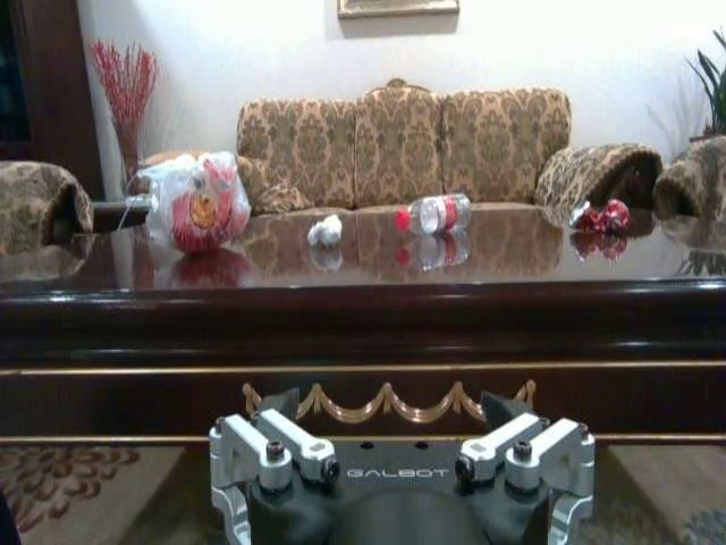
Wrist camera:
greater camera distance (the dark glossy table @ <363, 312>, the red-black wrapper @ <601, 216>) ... the red-black wrapper
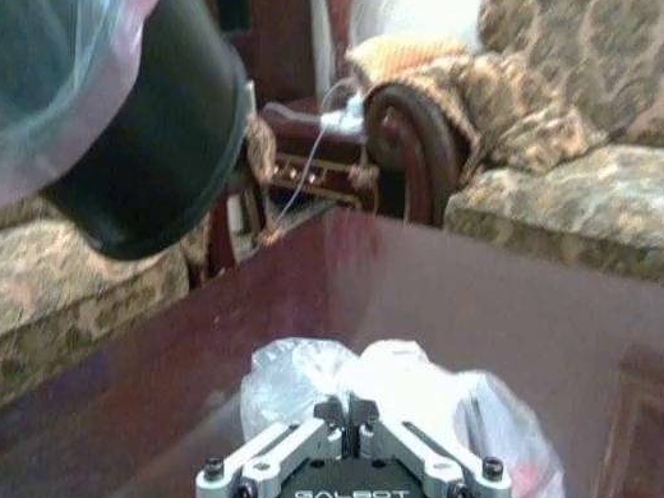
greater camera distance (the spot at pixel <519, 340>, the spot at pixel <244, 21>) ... the spot at pixel <244, 21>
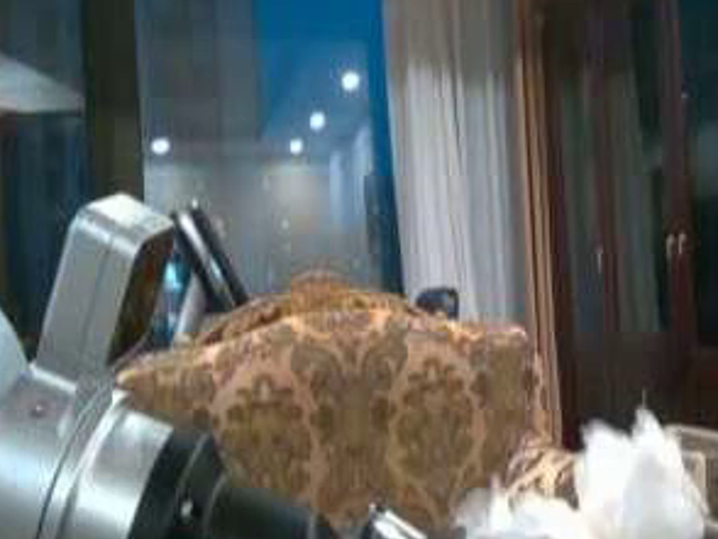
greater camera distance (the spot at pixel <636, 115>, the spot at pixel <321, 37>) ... the spot at pixel <321, 37>
